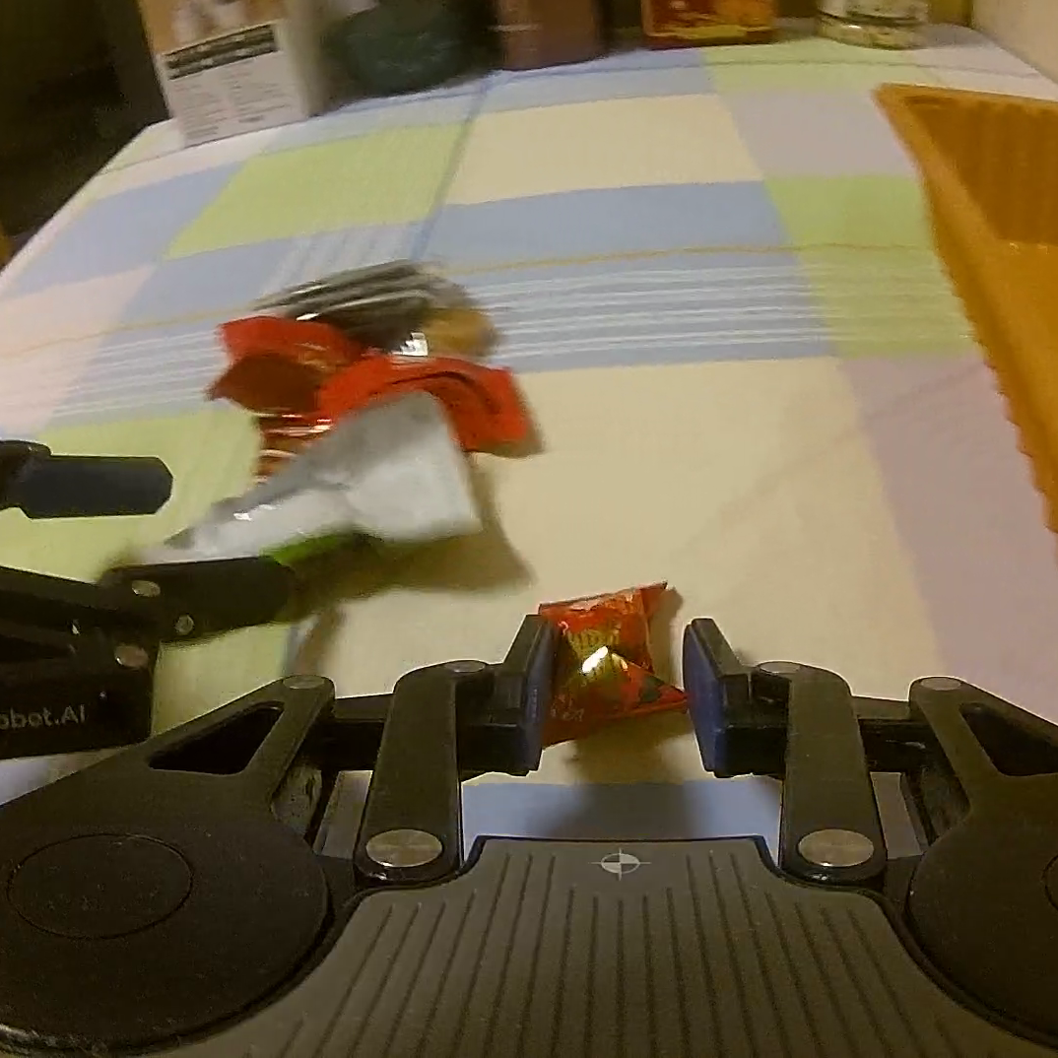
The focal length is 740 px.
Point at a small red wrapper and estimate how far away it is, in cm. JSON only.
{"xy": [607, 678], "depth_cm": 14.1}
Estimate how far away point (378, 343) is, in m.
0.27
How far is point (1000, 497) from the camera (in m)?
0.20
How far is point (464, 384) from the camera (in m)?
0.23
